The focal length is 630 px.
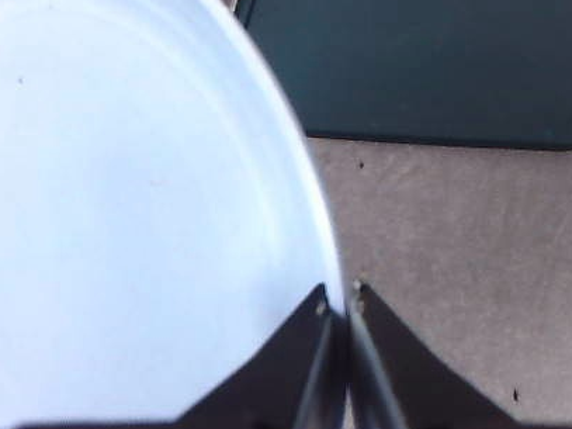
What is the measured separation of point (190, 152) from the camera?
15.1cm

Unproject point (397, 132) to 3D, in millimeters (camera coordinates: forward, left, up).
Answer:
(404, -72, 53)

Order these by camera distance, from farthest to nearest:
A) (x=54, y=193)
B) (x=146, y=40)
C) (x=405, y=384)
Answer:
(x=54, y=193) → (x=146, y=40) → (x=405, y=384)

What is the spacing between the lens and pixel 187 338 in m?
0.166

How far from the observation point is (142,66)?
14.9 cm

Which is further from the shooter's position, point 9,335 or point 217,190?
point 9,335

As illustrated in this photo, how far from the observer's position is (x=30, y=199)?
0.573 ft

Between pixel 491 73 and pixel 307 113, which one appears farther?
pixel 307 113

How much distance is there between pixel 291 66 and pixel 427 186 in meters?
0.140

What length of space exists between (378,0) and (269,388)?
0.411m

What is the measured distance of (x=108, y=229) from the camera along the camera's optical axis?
16.7 cm

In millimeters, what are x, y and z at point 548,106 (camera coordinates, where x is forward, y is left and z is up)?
(378, -162, 67)

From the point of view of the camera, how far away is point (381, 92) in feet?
1.386

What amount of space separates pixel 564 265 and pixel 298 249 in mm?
254

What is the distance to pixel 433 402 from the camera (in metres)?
0.085

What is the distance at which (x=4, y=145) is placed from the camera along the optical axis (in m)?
0.174

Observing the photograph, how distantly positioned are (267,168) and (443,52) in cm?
31.3

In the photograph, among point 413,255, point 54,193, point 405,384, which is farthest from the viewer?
point 413,255

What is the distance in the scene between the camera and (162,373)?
17.1cm

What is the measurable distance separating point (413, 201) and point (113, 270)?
25.3cm

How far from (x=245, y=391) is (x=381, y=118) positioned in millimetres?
344

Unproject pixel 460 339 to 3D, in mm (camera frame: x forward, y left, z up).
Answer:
(350, -97, -70)

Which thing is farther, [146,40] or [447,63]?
[447,63]
